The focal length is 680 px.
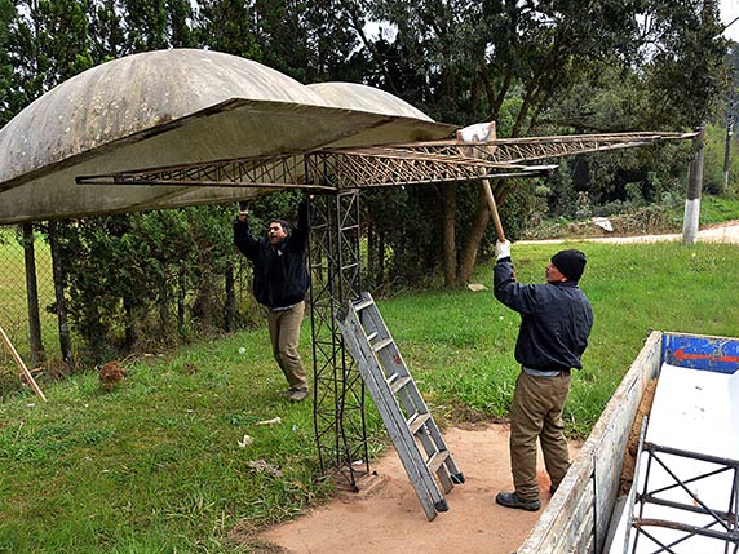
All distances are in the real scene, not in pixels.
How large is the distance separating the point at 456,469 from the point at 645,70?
953 centimetres

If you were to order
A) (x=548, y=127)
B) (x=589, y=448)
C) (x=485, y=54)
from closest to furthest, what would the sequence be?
(x=589, y=448) → (x=485, y=54) → (x=548, y=127)

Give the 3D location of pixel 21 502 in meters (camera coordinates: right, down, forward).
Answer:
(-2.59, 1.68, 5.02)

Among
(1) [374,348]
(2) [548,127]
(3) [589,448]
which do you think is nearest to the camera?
(3) [589,448]

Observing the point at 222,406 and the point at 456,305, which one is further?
the point at 456,305

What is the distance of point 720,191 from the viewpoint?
35424 millimetres

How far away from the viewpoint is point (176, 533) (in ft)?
14.5

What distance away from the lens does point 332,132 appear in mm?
4266

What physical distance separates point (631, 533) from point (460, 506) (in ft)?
5.70

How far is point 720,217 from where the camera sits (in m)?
28.4

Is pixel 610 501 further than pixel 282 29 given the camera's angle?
No

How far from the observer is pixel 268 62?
39.3 feet

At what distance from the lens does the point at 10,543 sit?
437 centimetres

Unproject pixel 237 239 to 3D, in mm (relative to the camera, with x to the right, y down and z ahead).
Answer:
(-1255, -351, 6456)

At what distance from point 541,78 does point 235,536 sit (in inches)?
430

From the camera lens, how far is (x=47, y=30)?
864 centimetres

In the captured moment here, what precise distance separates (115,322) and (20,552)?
19.0 feet

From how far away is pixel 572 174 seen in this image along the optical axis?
34.0 metres

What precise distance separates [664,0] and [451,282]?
6.47 meters

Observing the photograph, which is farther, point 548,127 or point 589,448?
point 548,127

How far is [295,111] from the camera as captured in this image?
3.44 metres

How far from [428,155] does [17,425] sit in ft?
15.9

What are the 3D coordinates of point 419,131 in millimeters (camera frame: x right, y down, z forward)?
(351, -1022, 4779)
